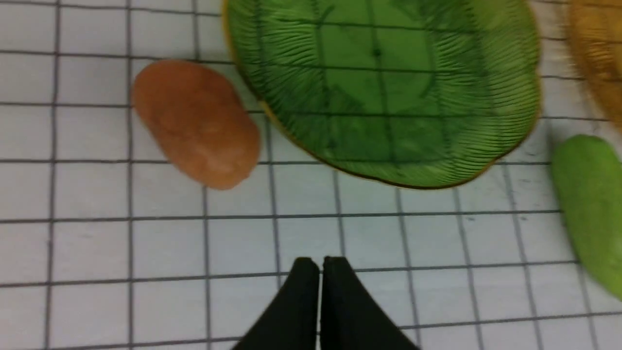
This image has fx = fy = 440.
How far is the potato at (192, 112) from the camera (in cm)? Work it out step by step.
Physical size ≈ 9.3 cm
Edge pixels: (158, 61), (240, 181)
Apparent size = √((240 - 158)² + (181 - 61)²) = 145 px
Depth = focal length · physical size / apparent size = 440 · 9.3 / 145 = 28.2 cm
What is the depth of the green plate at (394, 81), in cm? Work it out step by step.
Physical size ≈ 22.2 cm
Edge pixels: (257, 94), (540, 94)
Apparent size = 540 - 257 = 283 px
Depth = focal length · physical size / apparent size = 440 · 22.2 / 283 = 34.5 cm
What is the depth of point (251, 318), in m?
0.30
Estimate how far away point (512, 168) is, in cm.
36.9
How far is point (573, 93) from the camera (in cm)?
40.5
